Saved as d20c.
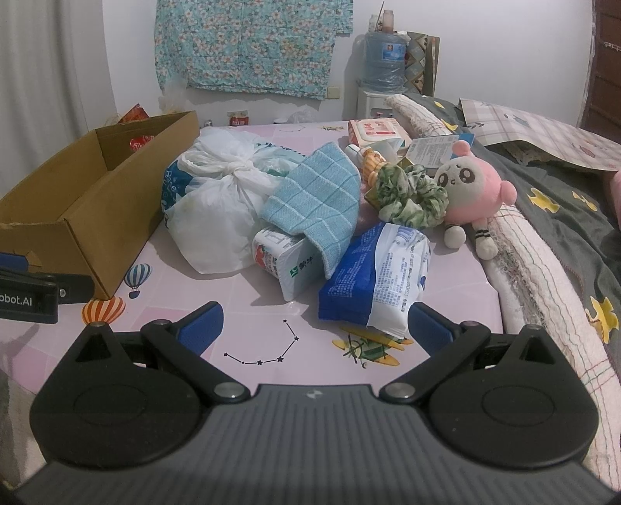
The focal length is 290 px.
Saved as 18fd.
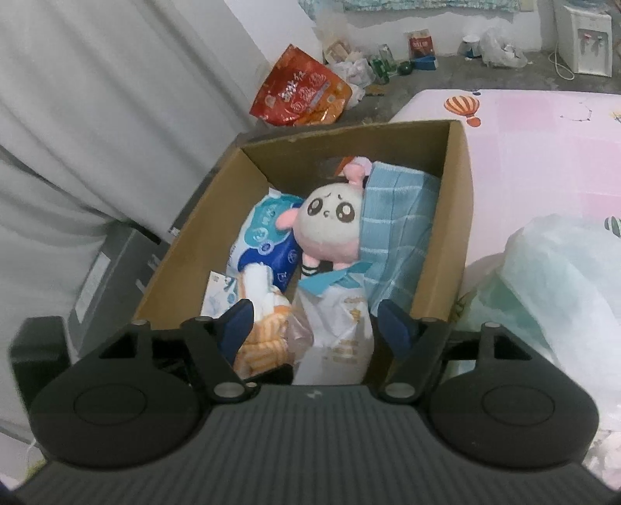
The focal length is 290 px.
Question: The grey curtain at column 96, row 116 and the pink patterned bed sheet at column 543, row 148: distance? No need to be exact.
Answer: Around 1.36 meters.

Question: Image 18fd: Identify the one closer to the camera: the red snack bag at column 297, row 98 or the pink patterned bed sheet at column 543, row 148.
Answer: The pink patterned bed sheet.

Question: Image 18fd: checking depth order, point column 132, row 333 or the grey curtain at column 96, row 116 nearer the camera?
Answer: Point column 132, row 333.

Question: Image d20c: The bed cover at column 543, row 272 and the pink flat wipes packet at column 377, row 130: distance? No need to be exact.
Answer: Around 0.38 meters.

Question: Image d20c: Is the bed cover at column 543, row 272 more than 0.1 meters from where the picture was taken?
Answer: Yes.

